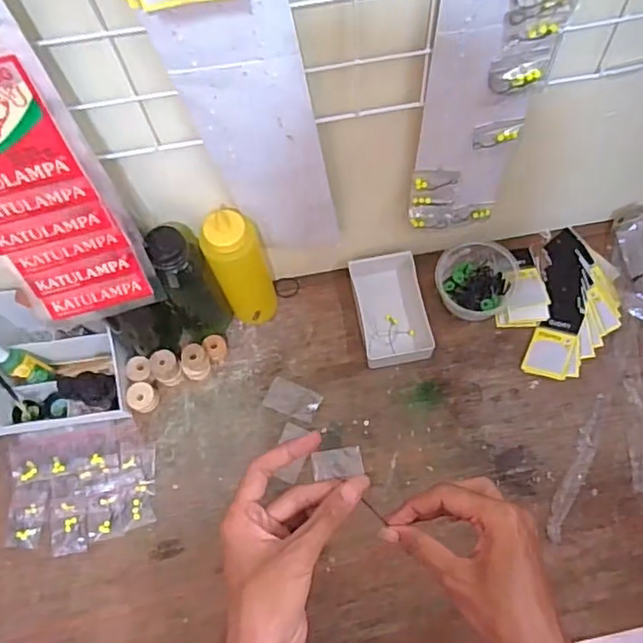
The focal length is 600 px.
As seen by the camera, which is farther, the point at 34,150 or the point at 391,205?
the point at 391,205

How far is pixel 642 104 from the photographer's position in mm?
601

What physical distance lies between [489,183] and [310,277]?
261mm

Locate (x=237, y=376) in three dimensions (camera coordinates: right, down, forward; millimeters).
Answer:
(-103, 72, 754)

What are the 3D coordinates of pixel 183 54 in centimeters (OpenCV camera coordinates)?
(-9.6, -18.8, 44.7)

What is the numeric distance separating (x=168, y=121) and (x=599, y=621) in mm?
669

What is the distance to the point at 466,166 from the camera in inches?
23.96

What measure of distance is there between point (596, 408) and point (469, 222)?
0.27 m

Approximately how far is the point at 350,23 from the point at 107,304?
349 millimetres

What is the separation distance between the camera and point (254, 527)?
396 mm

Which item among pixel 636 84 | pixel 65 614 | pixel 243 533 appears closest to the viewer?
pixel 243 533

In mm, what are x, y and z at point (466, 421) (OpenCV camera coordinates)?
(177, 124, 708)

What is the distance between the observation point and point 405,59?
1.638ft

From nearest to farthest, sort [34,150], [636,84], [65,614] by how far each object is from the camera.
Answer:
[34,150] → [636,84] → [65,614]

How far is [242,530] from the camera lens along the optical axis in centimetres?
39.3

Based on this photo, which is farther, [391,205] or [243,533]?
[391,205]

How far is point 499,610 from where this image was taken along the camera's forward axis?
0.34m

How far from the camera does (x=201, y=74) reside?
18.36 inches

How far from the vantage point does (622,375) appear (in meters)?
0.71

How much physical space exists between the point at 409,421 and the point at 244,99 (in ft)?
1.34

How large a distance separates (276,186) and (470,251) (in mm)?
279

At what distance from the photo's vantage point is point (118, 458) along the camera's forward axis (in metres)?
0.71
